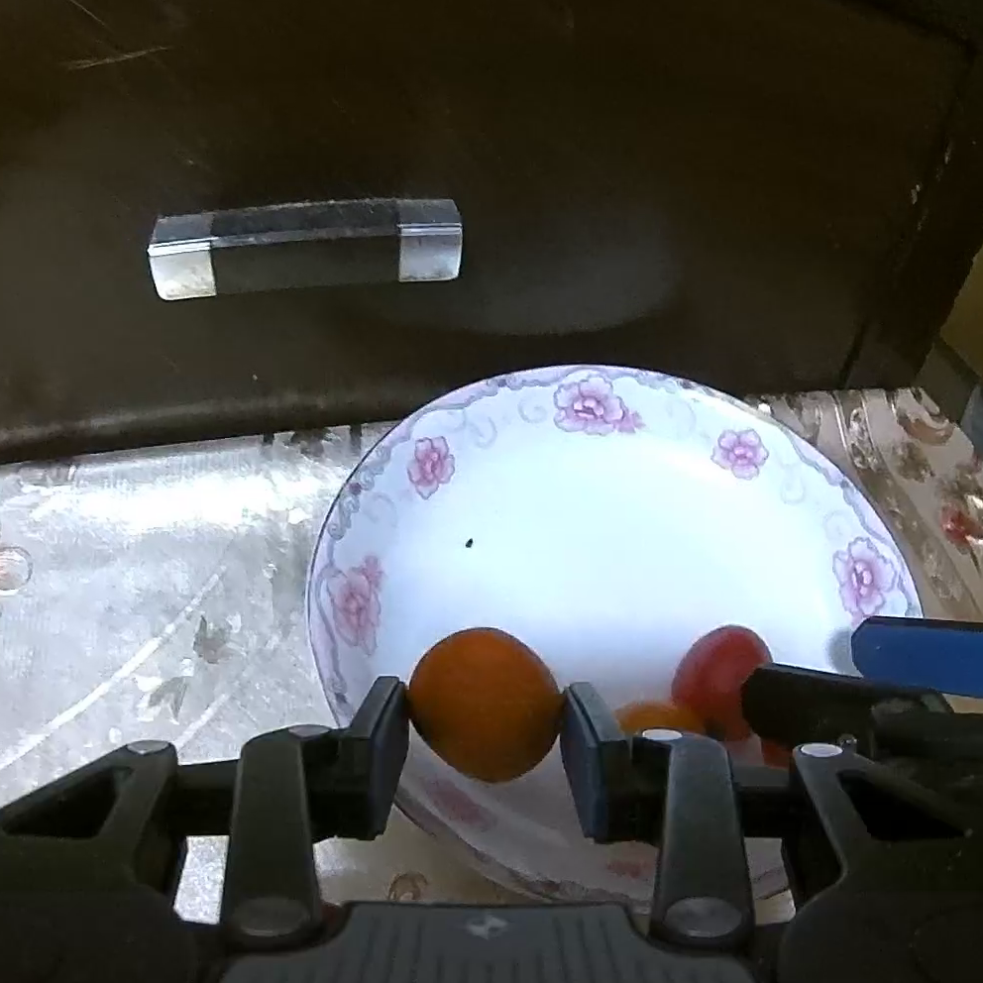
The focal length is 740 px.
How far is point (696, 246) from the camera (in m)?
0.237
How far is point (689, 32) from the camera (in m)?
0.176
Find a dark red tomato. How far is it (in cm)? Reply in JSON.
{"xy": [728, 653], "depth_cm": 19.0}
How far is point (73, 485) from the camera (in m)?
0.236
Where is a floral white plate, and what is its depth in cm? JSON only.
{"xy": [602, 514], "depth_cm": 24.9}
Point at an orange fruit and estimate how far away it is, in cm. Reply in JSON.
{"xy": [481, 698], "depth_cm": 13.4}
